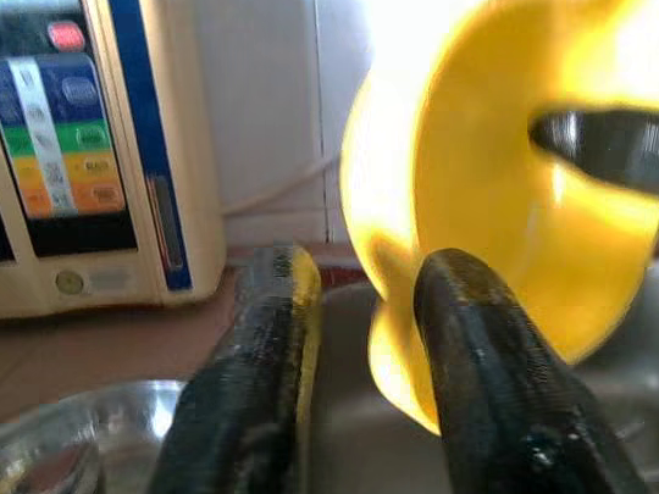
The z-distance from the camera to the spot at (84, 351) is 350 mm.
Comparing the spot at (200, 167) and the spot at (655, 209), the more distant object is the spot at (200, 167).
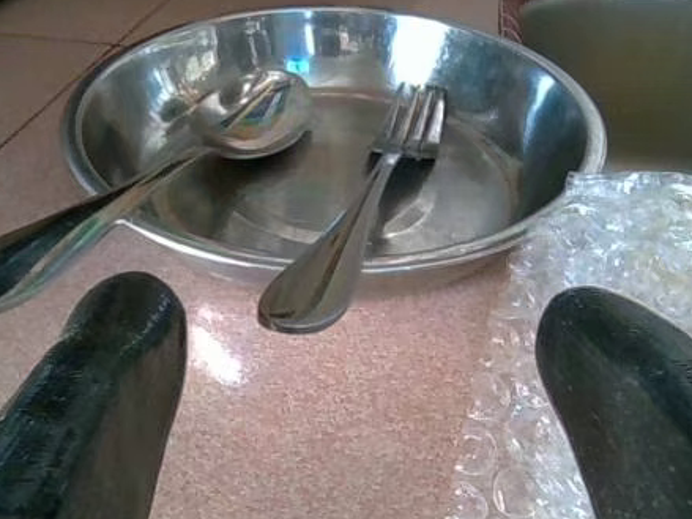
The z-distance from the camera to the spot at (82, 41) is 302 mm.
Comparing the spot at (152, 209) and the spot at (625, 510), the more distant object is the spot at (152, 209).
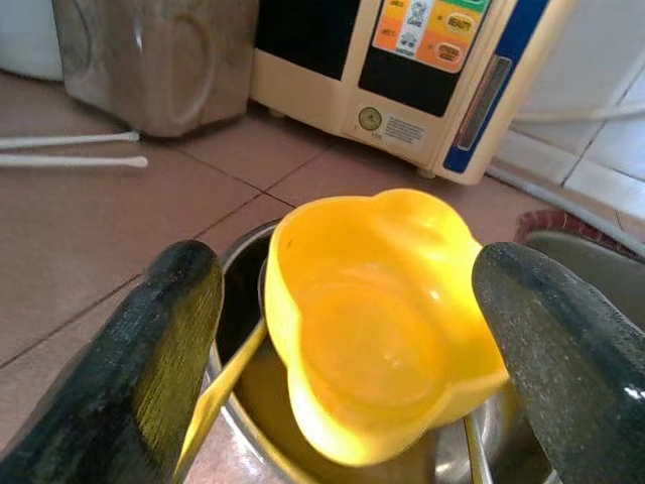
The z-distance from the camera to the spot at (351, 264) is 215 mm.
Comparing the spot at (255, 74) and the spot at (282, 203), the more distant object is the spot at (255, 74).
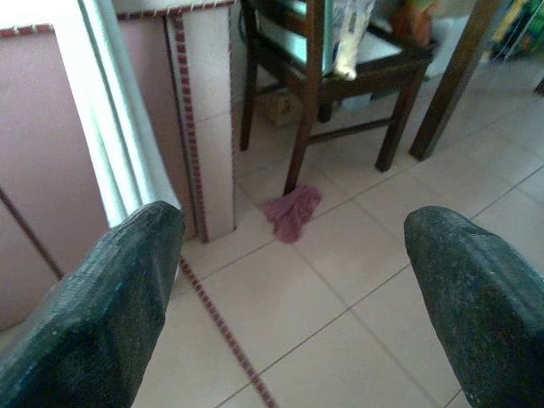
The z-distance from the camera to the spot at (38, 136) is 581 mm.
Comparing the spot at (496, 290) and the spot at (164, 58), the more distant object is the spot at (164, 58).
